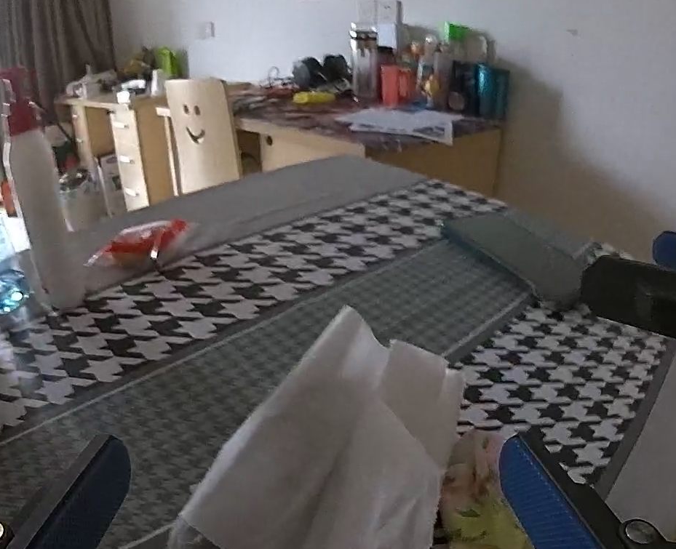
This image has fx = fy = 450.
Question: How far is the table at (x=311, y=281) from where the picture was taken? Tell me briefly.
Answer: Along the camera's viewing axis, the table at (x=311, y=281) is 352 millimetres out.

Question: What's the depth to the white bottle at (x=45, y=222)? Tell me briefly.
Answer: Looking through the camera, the white bottle at (x=45, y=222) is about 277 millimetres away.

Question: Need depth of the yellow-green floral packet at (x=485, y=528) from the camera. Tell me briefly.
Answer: The estimated depth of the yellow-green floral packet at (x=485, y=528) from the camera is 152 millimetres.

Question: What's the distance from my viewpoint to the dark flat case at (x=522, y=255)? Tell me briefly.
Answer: In camera coordinates, the dark flat case at (x=522, y=255) has a depth of 372 millimetres.

